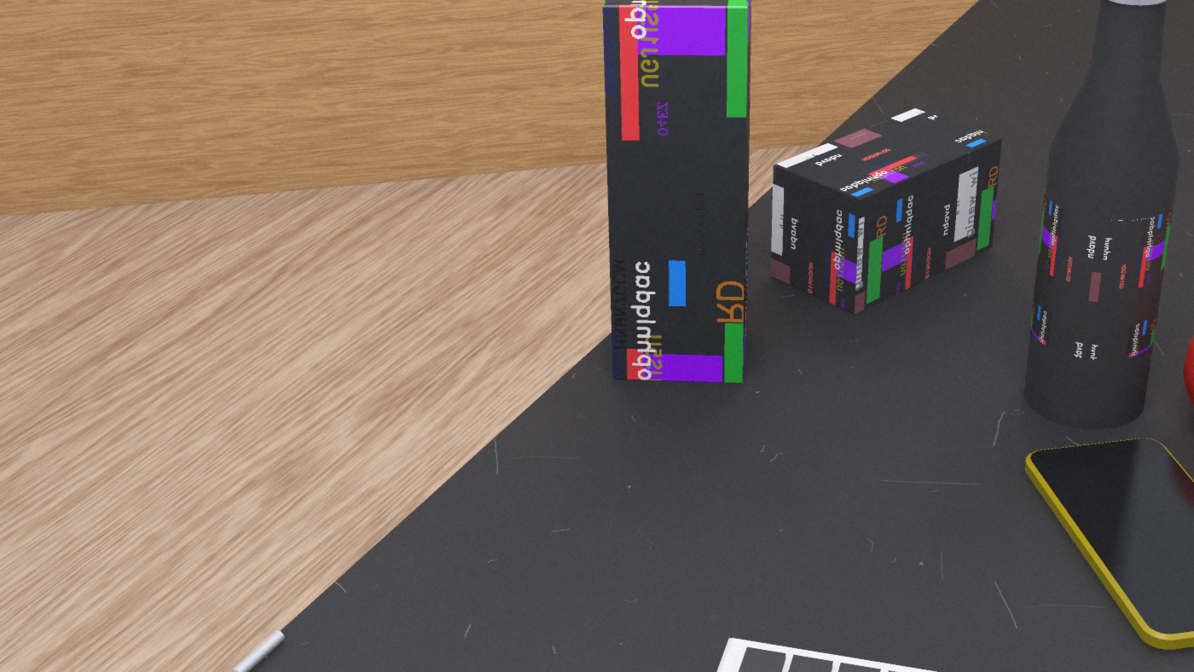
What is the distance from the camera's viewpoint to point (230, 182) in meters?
3.25

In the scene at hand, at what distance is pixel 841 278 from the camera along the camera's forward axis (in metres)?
0.97

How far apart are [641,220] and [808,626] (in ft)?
0.78

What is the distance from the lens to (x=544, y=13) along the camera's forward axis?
10.465 feet

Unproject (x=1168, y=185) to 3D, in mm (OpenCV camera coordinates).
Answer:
(267, -70, 811)

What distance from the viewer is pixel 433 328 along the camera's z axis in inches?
109.83

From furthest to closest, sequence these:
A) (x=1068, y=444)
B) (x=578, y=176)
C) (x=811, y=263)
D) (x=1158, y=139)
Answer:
1. (x=578, y=176)
2. (x=811, y=263)
3. (x=1068, y=444)
4. (x=1158, y=139)

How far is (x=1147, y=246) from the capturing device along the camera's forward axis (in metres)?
0.82

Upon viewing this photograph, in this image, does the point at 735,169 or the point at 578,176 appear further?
the point at 578,176

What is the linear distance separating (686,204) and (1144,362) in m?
0.24

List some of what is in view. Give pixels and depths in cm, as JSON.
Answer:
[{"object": "phone", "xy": [1129, 528], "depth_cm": 77.9}]

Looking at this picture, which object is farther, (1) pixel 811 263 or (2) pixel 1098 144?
(1) pixel 811 263

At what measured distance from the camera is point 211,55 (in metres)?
3.13

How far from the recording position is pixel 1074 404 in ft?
2.83

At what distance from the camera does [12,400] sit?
262.9cm

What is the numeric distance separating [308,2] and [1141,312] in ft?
8.12

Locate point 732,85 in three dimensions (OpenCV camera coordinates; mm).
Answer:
(65, -120, 834)

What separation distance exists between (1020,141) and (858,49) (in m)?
2.18
